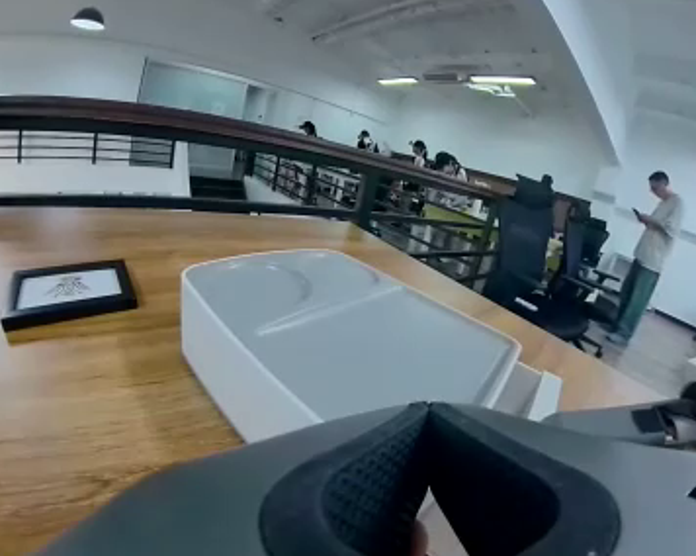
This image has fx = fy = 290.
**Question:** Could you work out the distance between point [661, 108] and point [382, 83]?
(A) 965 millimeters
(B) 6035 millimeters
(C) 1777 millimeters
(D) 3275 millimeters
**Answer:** B

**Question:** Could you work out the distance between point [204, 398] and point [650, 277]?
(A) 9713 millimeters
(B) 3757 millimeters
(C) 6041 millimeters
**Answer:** B

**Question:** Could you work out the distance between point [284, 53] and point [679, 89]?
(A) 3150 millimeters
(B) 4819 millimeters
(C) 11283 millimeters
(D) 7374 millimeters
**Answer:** D

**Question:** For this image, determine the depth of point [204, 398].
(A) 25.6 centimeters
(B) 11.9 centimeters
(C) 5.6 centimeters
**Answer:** A

